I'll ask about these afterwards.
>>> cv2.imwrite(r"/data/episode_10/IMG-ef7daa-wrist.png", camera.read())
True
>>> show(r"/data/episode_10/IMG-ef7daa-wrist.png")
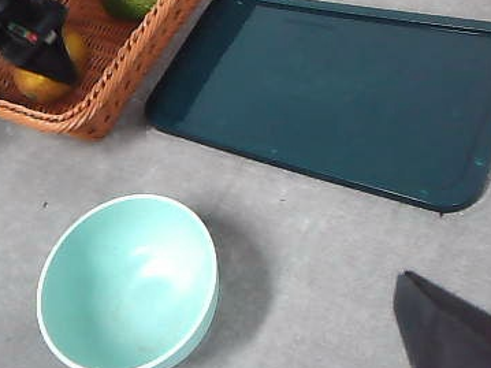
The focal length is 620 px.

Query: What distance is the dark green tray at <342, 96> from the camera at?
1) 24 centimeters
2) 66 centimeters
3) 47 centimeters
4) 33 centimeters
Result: 3
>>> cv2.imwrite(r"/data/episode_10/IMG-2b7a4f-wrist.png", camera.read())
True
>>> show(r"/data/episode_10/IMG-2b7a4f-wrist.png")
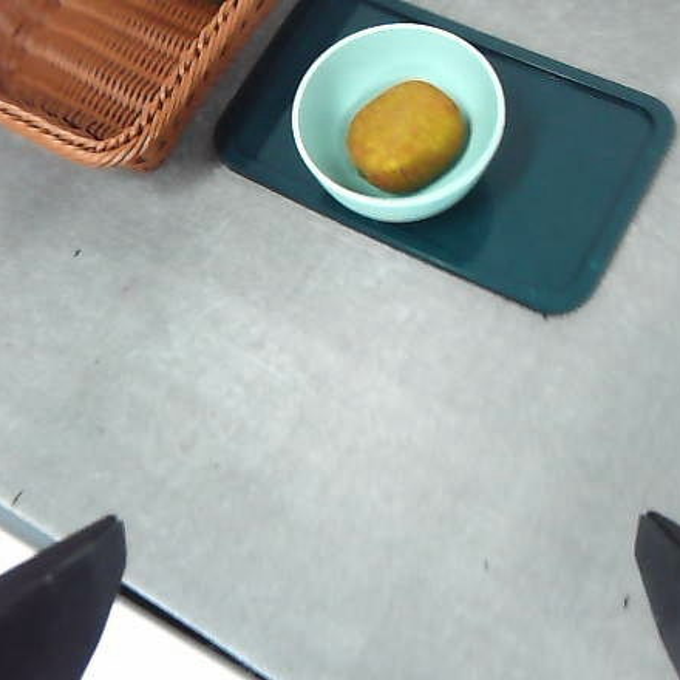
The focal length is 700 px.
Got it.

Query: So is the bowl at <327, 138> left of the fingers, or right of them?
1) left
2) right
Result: 1
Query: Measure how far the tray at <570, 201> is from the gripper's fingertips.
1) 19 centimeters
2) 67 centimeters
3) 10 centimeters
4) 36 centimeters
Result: 4
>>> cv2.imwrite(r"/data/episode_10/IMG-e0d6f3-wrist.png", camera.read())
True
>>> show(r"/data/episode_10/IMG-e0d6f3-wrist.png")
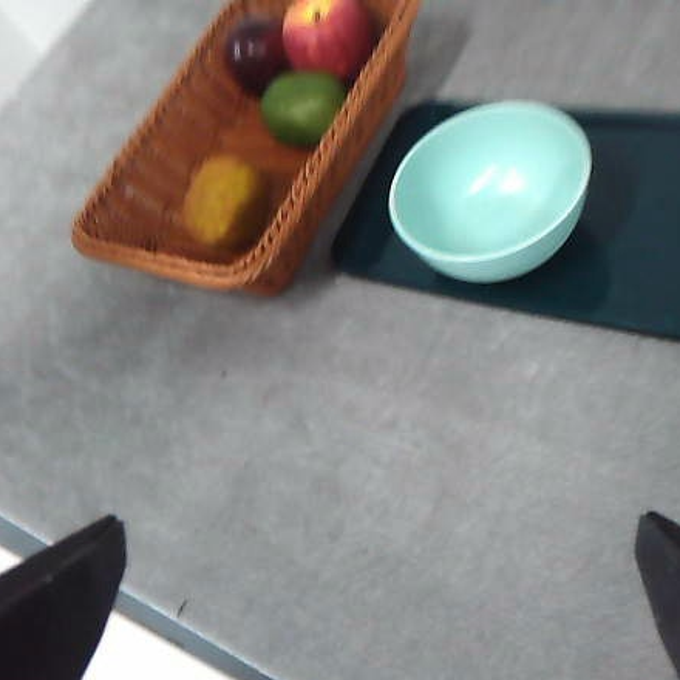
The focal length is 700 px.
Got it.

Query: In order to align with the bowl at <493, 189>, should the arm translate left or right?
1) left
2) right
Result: 2
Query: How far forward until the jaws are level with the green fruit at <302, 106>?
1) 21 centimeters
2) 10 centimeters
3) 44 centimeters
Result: 3
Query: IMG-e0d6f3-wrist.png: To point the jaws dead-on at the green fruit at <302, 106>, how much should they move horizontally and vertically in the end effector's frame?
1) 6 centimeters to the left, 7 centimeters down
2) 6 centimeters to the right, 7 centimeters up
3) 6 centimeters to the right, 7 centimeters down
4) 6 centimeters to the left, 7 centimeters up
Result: 4
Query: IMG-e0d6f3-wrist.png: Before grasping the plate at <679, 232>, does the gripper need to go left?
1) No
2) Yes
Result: 1
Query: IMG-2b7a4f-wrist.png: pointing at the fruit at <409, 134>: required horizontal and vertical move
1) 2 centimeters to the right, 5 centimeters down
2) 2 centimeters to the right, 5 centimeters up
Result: 2
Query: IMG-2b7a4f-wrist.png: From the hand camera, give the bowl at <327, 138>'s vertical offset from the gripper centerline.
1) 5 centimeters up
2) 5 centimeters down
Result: 1
